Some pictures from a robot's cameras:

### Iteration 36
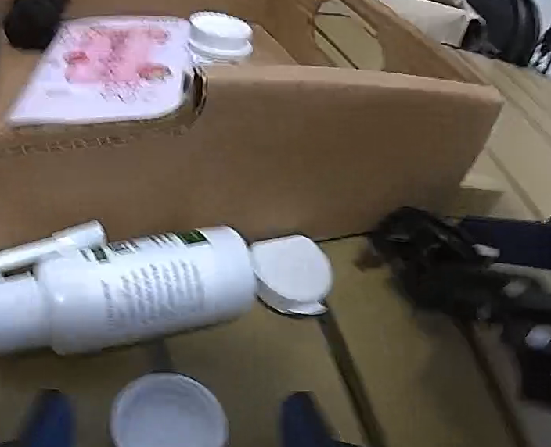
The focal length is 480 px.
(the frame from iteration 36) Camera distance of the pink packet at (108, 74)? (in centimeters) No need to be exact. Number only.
19


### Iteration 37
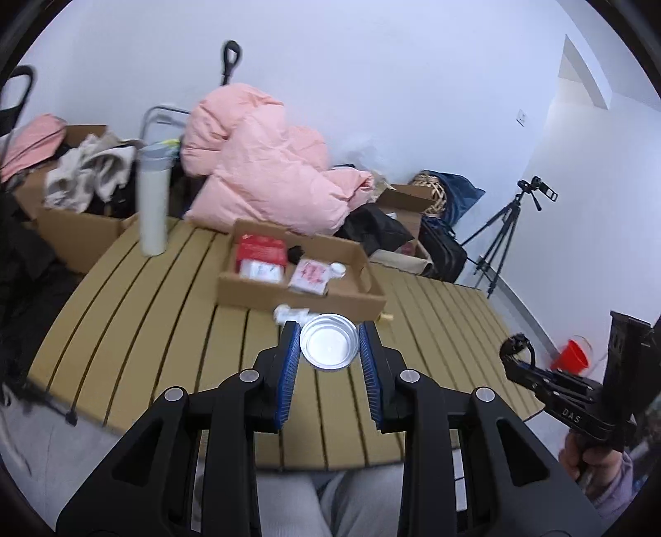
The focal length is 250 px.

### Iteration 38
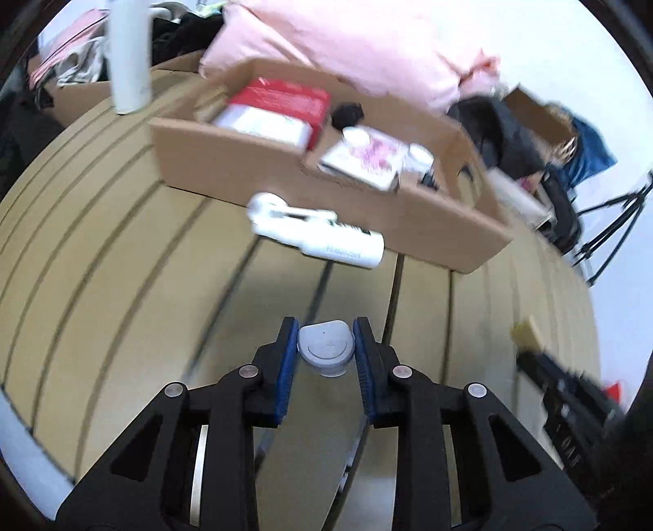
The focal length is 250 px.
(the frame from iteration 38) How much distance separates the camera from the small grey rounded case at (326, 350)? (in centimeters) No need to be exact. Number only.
10

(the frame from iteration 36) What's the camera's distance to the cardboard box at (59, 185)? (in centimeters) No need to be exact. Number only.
11

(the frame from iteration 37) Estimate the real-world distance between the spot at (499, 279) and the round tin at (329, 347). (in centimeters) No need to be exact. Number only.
278

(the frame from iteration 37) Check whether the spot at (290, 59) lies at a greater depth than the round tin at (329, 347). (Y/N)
Y

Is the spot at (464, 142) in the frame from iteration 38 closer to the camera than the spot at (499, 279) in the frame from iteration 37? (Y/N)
Y

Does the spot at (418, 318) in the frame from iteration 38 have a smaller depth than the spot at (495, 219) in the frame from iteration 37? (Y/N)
Y

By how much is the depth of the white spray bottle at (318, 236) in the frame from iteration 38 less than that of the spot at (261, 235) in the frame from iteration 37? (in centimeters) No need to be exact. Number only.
39

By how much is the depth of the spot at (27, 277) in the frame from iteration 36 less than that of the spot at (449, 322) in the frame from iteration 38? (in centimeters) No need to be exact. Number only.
8

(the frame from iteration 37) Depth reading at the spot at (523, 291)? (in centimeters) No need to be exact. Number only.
199

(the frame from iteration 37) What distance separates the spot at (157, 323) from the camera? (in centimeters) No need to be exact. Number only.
32

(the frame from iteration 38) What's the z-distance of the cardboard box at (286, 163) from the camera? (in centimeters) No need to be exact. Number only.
15

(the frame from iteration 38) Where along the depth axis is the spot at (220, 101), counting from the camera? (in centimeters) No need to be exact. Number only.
28

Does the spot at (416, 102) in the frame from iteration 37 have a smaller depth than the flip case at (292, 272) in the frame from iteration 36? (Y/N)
N

